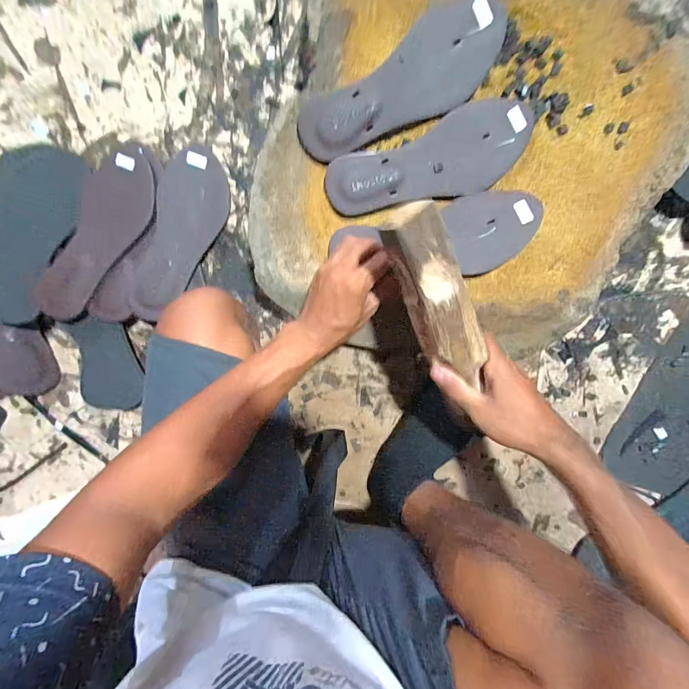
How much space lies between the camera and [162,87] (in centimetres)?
47.7

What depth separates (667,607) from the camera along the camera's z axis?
0.245 meters

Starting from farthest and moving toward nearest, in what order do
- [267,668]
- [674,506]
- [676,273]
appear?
[674,506]
[676,273]
[267,668]

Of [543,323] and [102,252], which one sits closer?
[543,323]

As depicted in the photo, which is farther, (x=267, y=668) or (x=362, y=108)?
(x=362, y=108)

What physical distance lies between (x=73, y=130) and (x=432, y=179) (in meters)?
0.507

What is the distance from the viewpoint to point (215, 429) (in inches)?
12.09

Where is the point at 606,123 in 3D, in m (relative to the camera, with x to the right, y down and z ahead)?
(0.301, -0.254, 0.379)

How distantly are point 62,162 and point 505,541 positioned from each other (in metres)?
0.701

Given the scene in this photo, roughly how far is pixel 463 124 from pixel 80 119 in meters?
0.523

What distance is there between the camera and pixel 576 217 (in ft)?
1.320

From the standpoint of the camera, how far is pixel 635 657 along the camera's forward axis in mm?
171

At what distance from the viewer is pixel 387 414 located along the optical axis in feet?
1.732

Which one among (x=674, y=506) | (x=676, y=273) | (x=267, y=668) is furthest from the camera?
(x=674, y=506)

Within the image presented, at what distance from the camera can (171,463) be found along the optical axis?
0.281 metres

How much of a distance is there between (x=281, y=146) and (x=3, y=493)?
0.726m

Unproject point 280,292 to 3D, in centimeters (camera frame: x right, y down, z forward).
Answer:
(-7.9, -6.6, 43.2)

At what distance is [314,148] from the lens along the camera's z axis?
39.5 centimetres

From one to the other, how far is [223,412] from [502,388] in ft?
0.864

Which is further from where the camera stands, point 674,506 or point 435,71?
point 674,506

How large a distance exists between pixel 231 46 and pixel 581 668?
2.233 ft

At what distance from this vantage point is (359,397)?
1.736 ft

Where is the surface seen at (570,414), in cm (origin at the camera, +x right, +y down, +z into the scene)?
(33.7, 10.3, 50.8)
